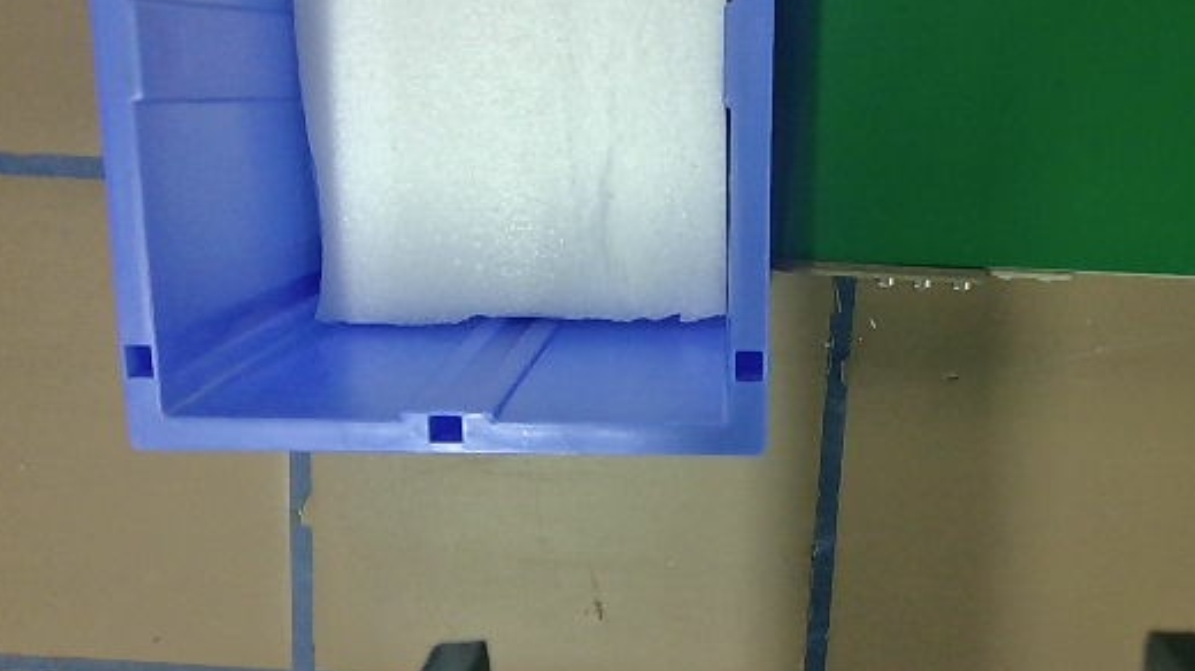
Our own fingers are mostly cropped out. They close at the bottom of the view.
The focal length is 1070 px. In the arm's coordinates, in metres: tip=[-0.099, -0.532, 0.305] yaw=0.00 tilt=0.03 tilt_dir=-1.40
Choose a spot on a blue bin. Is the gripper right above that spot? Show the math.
Blue bin: at (230, 366)
Where the gripper would land: (766, 381)
Error right in the picture: about -0.186 m
Error up in the picture: about 0.001 m
Picture right, in the arm's axes = (cos(yaw), sin(yaw)) = (cos(0.00), sin(0.00)) = (1.000, 0.000)
Picture up, in the arm's axes = (-sin(yaw), cos(yaw)) = (0.000, 1.000)
Move = error right * picture right + error up * picture up = -0.186 * (1.000, 0.000) + 0.001 * (0.000, 1.000) = (-0.186, 0.001) m
Target = tip + move = (-0.099, -0.532) + (-0.186, 0.001) = (-0.285, -0.531) m
Length of the move = sqrt((-0.186)^2 + 0.001^2) = 0.186 m
Lined up (within 0.02 m)? 0.186 >= 0.02, so no
